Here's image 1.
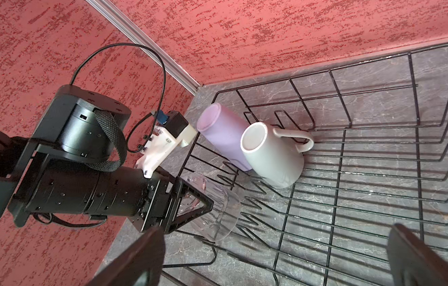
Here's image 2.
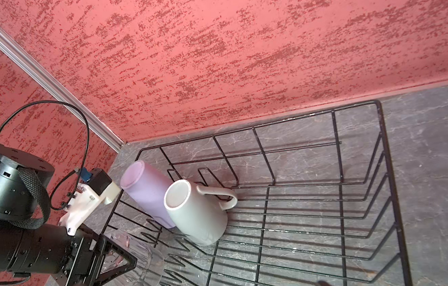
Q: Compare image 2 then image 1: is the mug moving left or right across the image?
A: Right.
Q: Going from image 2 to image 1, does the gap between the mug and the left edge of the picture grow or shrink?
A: Grow.
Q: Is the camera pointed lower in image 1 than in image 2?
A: Yes.
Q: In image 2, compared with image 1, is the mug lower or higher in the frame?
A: Lower.
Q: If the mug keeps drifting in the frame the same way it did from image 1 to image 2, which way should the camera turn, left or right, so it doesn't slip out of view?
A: Left.
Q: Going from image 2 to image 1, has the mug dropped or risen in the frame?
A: Risen.
